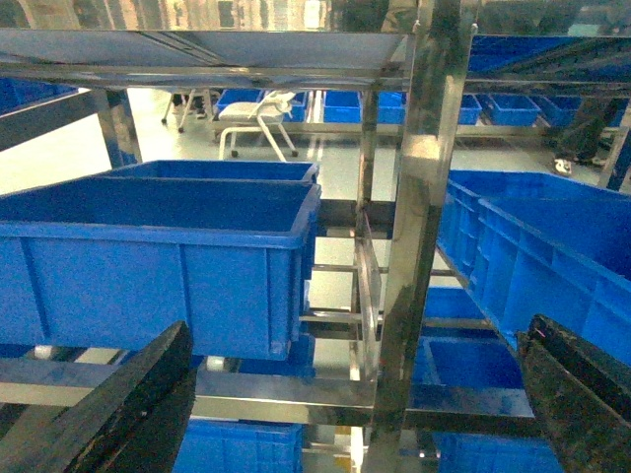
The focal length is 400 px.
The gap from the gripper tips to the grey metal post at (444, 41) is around 9 inches.
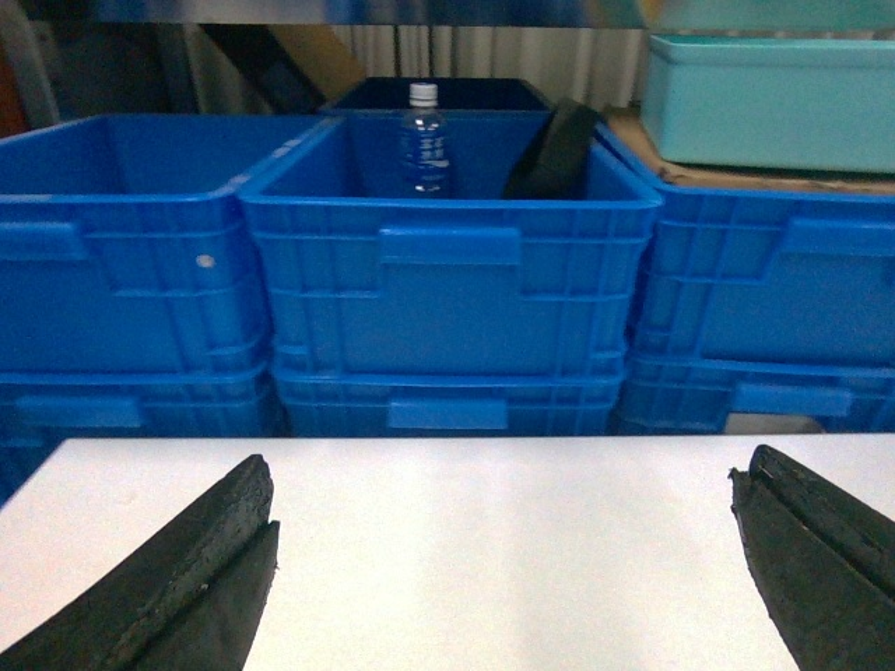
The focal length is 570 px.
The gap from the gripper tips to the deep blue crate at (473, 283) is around 14 inches.
